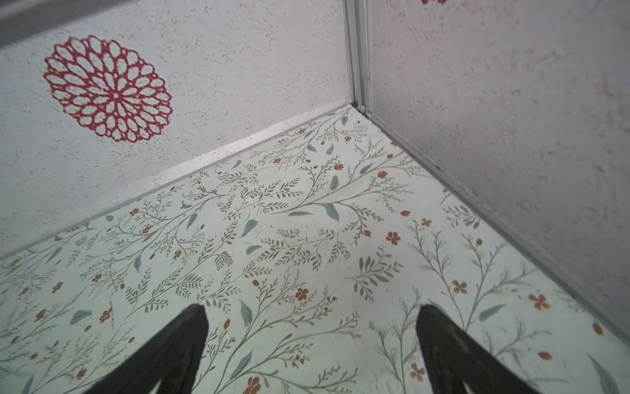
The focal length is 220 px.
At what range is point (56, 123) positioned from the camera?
0.392m

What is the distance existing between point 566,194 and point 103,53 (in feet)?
2.134

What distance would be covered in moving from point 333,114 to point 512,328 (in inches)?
16.76

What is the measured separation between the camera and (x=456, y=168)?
0.343m

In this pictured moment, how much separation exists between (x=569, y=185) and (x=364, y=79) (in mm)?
378

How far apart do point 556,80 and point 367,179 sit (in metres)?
0.213

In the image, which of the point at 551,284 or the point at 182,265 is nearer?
the point at 551,284

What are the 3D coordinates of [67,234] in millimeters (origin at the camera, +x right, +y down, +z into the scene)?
(-496, 81, 444)

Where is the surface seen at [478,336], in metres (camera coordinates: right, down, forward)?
(0.147, 0.120, 0.195)

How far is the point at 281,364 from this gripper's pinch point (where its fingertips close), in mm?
168

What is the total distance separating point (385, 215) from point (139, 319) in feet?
1.135

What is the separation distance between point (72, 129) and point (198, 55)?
0.265 m

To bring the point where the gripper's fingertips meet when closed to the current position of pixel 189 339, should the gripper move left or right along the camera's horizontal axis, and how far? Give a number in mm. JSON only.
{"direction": "left", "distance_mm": 46}

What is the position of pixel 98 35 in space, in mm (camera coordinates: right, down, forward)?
(-336, -228, 345)

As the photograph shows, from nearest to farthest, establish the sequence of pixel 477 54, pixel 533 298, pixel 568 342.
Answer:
pixel 568 342
pixel 533 298
pixel 477 54

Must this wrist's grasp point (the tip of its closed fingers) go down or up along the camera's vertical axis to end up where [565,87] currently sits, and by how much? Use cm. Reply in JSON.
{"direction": "up", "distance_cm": 13.5}

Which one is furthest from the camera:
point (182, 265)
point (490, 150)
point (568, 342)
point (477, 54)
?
point (182, 265)

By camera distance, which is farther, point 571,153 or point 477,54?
point 477,54

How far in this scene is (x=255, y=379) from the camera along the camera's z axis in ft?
0.706

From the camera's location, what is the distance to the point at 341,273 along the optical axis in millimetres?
261

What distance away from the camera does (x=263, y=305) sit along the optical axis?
10.21 inches

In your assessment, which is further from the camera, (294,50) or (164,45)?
(294,50)

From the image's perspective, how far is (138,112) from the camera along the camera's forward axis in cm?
42.3

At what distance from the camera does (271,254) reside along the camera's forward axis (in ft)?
0.988

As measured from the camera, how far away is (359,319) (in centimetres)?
22.6

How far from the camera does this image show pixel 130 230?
0.405 metres

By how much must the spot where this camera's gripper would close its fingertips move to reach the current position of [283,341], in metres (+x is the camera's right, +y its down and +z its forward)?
(-0.030, 0.096, 0.136)
